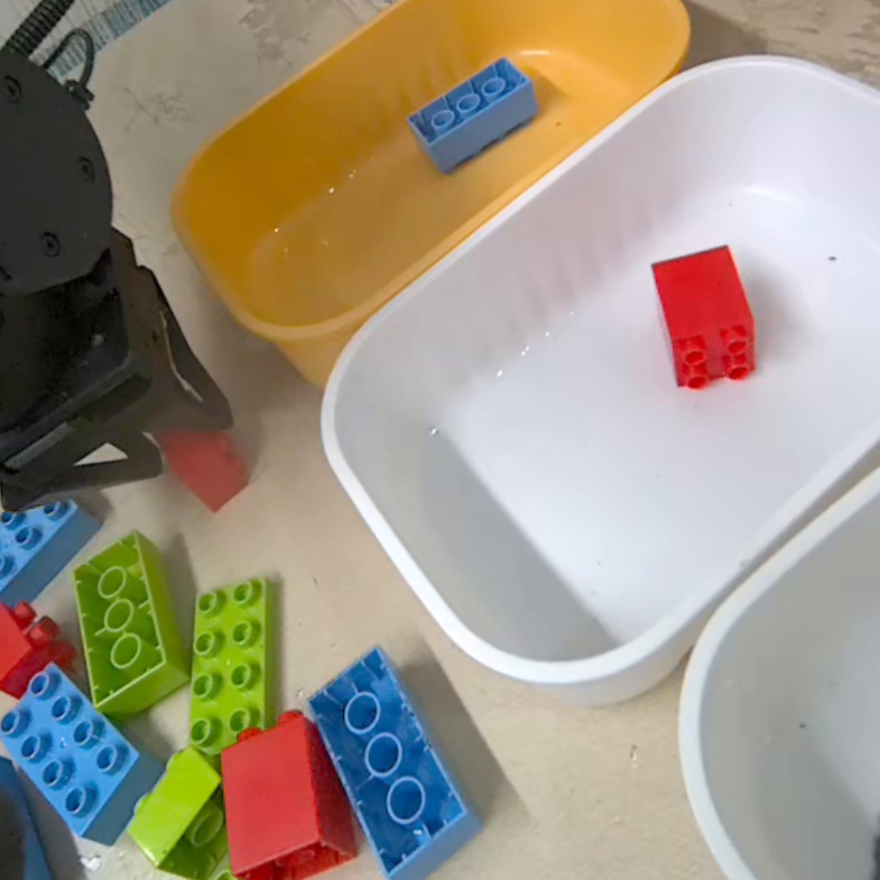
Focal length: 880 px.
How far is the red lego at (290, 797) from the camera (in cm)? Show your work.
Real size: about 3.7 cm
Edge pixels: (227, 824), (336, 778)
Apparent size = sqrt((336 - 227)^2 + (824 - 778)^2) = 118 px
Depth = focal length * real size / apparent size = 880 * 3.7 / 118 = 27.6 cm
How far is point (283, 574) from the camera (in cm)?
37.5
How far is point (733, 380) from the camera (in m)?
0.36
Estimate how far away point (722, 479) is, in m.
0.34
